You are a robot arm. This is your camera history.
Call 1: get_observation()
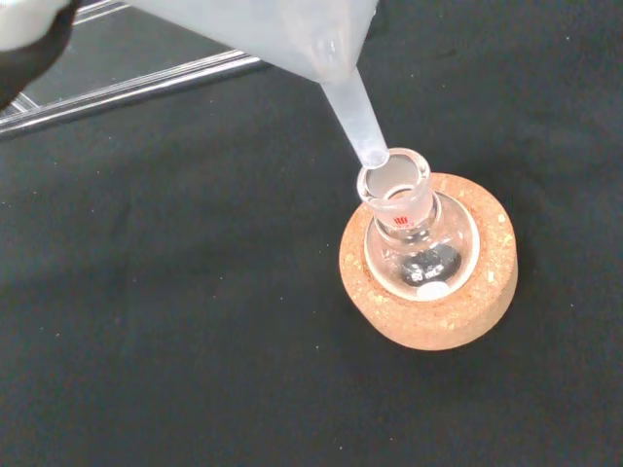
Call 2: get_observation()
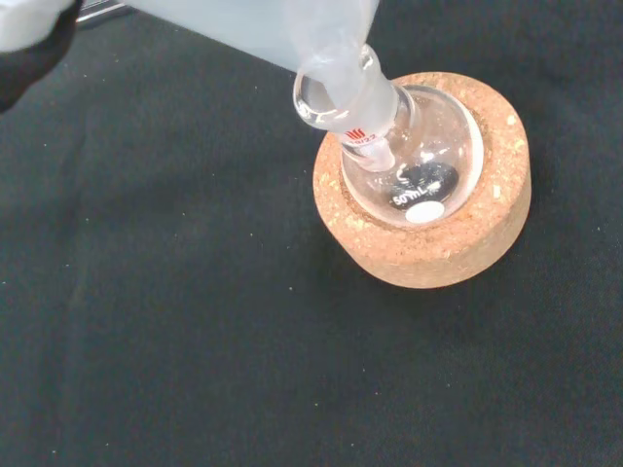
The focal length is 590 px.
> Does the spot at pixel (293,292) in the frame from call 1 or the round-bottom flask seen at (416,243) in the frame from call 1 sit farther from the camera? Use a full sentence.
Between the spot at pixel (293,292) in the frame from call 1 and the round-bottom flask seen at (416,243) in the frame from call 1, the object deeper in the scene is the spot at pixel (293,292) in the frame from call 1.
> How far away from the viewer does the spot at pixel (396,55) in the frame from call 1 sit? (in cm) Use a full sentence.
The spot at pixel (396,55) in the frame from call 1 appears at a camera distance of 35.2 centimetres.
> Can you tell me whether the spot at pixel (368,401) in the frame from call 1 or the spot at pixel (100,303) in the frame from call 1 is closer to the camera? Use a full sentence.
Looking at the spot at pixel (368,401) in the frame from call 1 and the spot at pixel (100,303) in the frame from call 1, the camera sits closer to the spot at pixel (368,401) in the frame from call 1.
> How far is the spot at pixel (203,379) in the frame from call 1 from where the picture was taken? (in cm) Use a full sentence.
The scene depth at the spot at pixel (203,379) in the frame from call 1 is 30.6 centimetres.
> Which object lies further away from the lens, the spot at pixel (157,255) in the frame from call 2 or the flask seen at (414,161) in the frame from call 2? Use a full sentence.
In terms of distance to the camera, between the spot at pixel (157,255) in the frame from call 2 and the flask seen at (414,161) in the frame from call 2 the larger belongs to the spot at pixel (157,255) in the frame from call 2.
